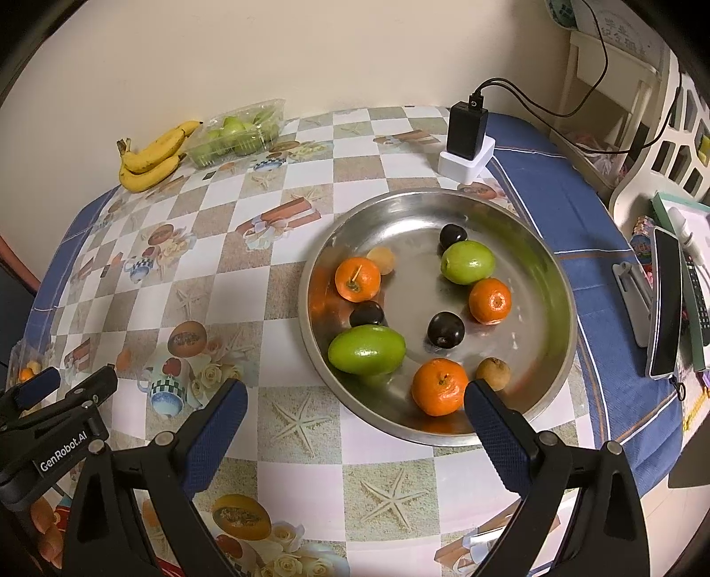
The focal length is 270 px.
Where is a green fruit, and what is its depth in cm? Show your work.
Position in the image: (368, 349)
Edge pixels: (328, 350), (405, 350)
Span in pixels = 405 − 328 = 77 px
True span ≈ 5.3 cm
Depth = focal length × true span / span in pixels = 270 × 5.3 / 77 = 18.6 cm
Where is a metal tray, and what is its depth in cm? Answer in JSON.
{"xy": [536, 339], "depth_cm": 19.6}
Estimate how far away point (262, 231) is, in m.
0.29
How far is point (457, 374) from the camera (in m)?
0.17
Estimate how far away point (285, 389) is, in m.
0.20
